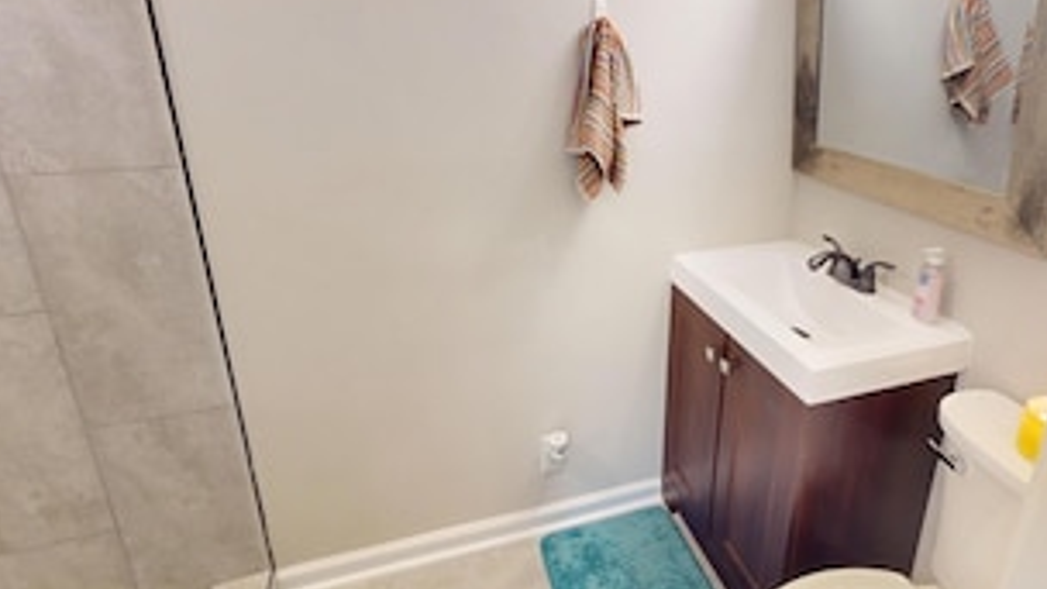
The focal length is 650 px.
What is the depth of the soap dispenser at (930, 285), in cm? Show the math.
Edges: (936, 246), (925, 322)
Actual size ~ 15.7 cm
Apparent size = sqrt((936 - 925)**2 + (322 - 246)**2) = 77 px
Depth = focal length * actual size / apparent size = 650 * 15.7 / 77 = 132.5 cm
